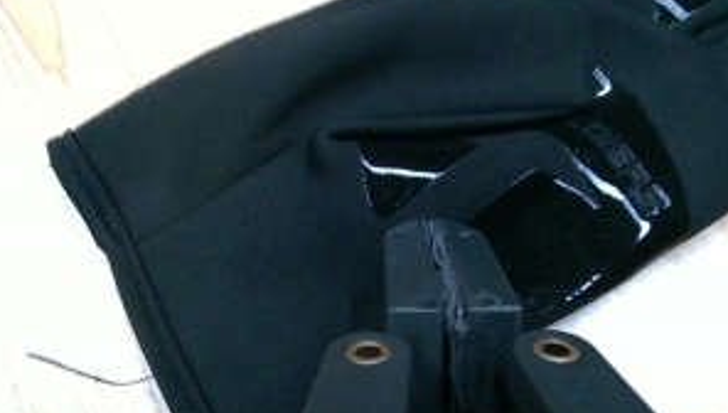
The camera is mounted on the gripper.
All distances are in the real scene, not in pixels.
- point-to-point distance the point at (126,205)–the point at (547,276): 9cm
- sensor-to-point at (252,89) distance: 12cm
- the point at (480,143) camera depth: 12cm
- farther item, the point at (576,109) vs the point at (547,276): the point at (576,109)
